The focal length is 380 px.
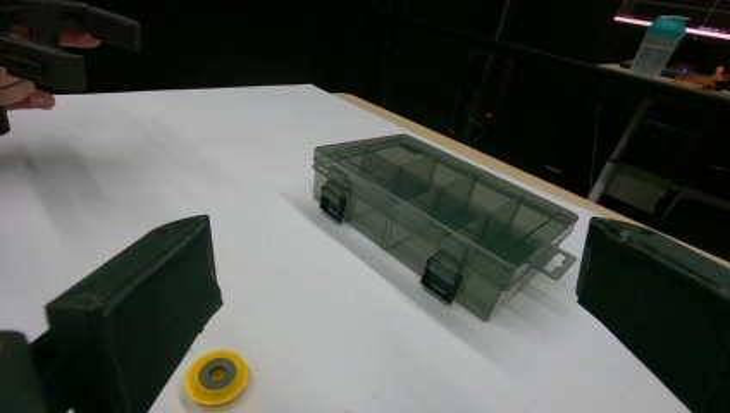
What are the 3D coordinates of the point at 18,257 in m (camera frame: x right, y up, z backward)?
(-0.221, -0.033, -0.238)

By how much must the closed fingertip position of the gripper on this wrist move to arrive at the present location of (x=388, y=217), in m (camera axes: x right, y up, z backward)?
(0.010, -0.003, -0.177)

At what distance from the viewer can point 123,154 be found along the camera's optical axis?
1.216ft

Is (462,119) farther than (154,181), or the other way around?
(462,119)

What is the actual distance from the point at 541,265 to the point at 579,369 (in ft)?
0.223

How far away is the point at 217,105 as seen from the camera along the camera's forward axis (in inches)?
21.04

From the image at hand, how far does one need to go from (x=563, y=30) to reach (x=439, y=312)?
184.0 cm

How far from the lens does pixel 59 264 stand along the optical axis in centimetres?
23.7

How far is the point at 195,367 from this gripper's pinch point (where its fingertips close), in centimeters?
14.0

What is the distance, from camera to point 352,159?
367 mm

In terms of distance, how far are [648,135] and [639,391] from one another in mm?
1665

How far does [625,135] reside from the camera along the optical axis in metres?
1.425

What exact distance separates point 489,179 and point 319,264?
0.617 ft

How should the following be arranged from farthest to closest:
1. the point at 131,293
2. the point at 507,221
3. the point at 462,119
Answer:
the point at 462,119 → the point at 507,221 → the point at 131,293

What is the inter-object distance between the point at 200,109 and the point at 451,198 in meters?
0.375

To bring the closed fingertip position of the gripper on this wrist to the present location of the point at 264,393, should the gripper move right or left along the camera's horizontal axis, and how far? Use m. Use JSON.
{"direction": "left", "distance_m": 0.059}

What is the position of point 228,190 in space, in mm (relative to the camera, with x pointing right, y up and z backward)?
(-126, 14, -346)

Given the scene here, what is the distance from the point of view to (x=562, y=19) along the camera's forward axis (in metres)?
1.645

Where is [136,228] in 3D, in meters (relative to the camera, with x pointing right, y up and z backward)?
(-0.170, -0.017, -0.279)

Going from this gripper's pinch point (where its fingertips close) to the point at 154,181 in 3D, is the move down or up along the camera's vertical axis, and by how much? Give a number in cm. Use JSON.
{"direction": "up", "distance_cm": 2.8}

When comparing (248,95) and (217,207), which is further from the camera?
(248,95)

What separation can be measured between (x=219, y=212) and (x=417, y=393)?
21.0cm

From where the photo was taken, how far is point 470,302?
25.7cm

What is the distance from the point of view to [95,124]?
41.7cm

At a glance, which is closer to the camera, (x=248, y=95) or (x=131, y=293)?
(x=131, y=293)

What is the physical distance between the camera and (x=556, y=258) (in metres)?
0.327

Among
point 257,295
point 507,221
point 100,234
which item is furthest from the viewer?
point 507,221
